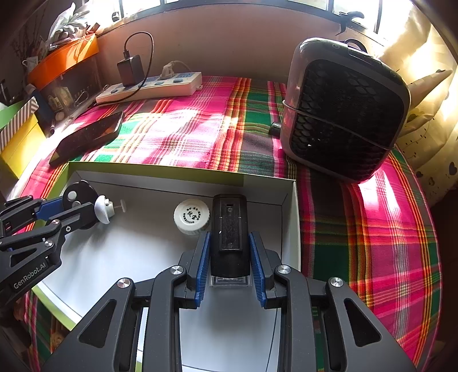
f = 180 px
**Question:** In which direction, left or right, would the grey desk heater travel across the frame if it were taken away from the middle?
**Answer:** Right.

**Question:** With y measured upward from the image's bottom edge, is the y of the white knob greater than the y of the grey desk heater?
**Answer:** No.

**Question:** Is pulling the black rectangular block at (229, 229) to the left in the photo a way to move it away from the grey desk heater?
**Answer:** Yes.

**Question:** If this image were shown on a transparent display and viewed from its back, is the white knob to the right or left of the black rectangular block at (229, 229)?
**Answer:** Right.

